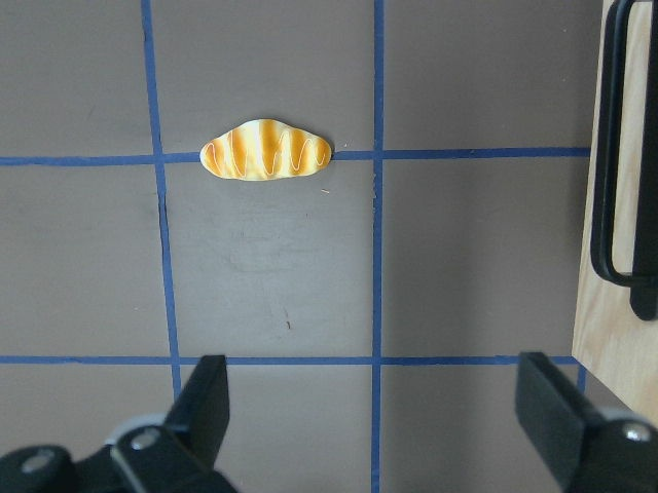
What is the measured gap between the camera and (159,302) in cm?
55.9

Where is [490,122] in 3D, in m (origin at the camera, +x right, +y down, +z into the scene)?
(0.162, -0.129, 0.508)

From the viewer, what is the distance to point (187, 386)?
121 mm

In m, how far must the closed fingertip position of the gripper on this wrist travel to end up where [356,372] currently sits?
0.426

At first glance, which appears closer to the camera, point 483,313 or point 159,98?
point 159,98

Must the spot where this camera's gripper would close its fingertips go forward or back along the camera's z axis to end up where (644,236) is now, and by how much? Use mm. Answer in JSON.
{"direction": "forward", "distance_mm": 143}

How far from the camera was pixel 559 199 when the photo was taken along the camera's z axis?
0.522 m

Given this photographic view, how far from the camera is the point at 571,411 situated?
11.0 centimetres

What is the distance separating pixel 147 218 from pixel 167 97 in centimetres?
13.4

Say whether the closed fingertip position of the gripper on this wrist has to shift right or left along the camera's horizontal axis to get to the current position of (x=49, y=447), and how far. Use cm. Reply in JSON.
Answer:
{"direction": "left", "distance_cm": 6.9}

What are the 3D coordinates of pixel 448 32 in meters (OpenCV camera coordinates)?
(0.113, -0.217, 0.490)

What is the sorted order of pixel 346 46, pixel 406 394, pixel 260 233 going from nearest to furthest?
pixel 346 46, pixel 260 233, pixel 406 394

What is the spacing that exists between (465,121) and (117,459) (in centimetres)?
48.3

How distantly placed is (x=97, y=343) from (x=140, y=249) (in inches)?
5.18

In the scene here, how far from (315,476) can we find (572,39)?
577 mm

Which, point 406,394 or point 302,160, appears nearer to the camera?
point 302,160

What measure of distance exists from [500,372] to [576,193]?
0.221m

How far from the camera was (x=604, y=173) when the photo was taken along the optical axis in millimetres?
302

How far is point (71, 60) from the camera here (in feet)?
1.658

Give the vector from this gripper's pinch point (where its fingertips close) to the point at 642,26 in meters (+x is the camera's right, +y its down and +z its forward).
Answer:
(0.191, -0.184, 0.158)

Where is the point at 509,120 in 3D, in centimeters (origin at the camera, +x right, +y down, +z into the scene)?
(18.1, -13.1, 50.7)

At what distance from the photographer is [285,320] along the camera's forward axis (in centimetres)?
56.0

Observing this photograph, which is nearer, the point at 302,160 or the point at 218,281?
the point at 302,160

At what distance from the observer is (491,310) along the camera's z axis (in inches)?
21.67

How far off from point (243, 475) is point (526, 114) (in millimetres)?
541

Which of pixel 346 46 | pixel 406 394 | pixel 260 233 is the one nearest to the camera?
pixel 346 46

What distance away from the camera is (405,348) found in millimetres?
563
